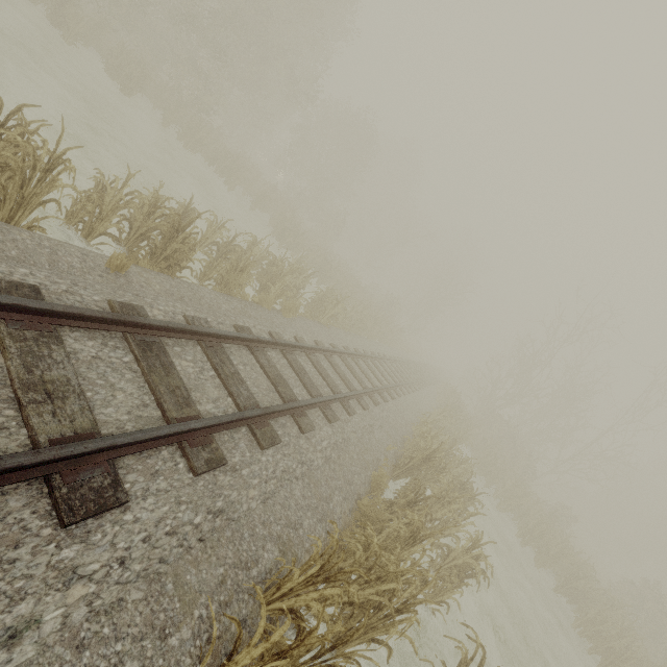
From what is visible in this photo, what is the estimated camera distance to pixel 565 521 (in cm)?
2325

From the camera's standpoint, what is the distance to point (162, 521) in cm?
291

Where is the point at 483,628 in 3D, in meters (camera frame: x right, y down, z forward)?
(3.65, 7.22, 8.15)

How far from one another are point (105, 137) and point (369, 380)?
12.2 m

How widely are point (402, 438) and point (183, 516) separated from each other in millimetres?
8675

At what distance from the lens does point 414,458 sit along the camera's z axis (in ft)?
30.8

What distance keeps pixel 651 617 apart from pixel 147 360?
1217 inches

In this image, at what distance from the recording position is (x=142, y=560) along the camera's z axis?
2.66m

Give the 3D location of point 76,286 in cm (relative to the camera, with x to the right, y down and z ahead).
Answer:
(-311, -57, 404)

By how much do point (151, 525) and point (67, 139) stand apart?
36.0 feet

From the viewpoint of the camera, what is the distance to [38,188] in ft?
14.8

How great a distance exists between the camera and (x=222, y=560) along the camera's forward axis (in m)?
3.24

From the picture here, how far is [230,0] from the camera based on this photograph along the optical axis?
1780 centimetres

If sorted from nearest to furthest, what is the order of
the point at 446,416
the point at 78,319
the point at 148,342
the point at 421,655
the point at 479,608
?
the point at 78,319 → the point at 148,342 → the point at 421,655 → the point at 479,608 → the point at 446,416

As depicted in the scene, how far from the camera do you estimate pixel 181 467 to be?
343 centimetres

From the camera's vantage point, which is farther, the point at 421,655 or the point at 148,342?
the point at 421,655

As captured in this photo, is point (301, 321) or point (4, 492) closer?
point (4, 492)

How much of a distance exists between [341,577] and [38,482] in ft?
11.5

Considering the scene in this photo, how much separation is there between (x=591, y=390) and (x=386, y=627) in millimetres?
31790

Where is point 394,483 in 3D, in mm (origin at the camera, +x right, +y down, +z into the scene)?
(1737, 4260, 9500)

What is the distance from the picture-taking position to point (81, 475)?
2596 mm

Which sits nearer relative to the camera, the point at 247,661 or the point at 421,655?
the point at 247,661

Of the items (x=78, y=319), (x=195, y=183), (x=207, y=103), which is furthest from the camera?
(x=207, y=103)
